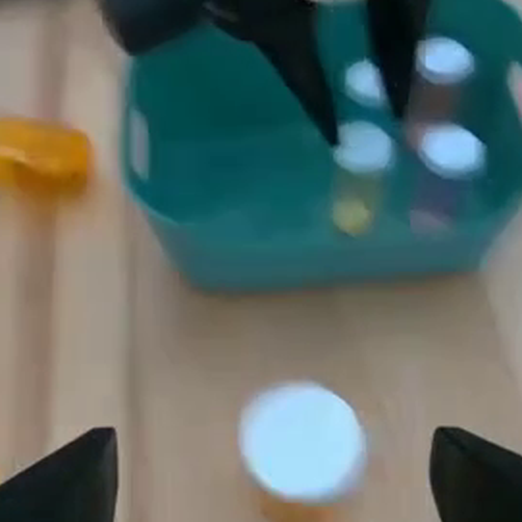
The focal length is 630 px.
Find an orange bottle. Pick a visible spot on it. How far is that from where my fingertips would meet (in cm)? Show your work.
Where the fingertips would meet: pixel (272, 450), depth ≈ 10.9 cm
Orange bottle: pixel (27, 155), depth ≈ 37.4 cm
Ahead = object depth - fingertip depth = 37.4 - 10.9 = 26.5 cm
Right of the fingertips ≈ -12.2 cm
Down from the fingertips ≈ -13.2 cm
Distance = √(ahead² + right² + down²) = √(26.5² + (-12.2)² + (-13.2)²) = 32.0 cm
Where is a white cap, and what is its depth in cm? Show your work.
Position in the image: (301, 434)
Edge pixels: (239, 442), (365, 442)
Size in pixels = 365 - 239 = 126 px
Real size ≈ 4.6 cm
Distance = focal length × real size / size in pixels = 630 × 4.6 / 126 = 23.0 cm
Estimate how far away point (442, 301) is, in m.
0.327
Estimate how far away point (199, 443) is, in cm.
30.4
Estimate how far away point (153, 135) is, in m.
0.350
